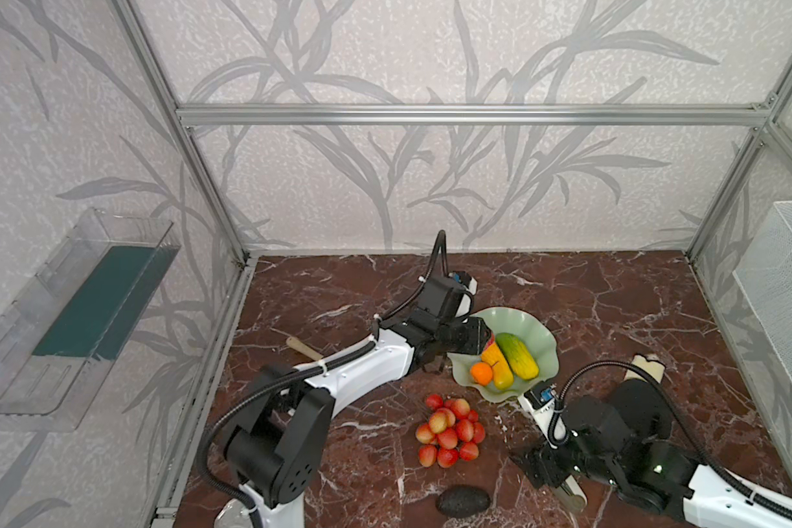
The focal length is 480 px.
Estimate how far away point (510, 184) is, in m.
1.13
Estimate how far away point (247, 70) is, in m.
0.92
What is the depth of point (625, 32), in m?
0.87
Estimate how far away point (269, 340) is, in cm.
106.8
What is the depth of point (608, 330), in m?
1.09
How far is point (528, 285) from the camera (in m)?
1.17
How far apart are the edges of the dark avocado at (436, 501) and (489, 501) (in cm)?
9.3
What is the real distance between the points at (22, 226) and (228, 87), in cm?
45.6
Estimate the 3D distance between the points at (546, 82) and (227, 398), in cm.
90.5
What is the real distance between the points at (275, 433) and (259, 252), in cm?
86.7
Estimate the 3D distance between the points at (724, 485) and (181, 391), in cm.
100.8
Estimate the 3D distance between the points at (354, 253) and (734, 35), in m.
0.93
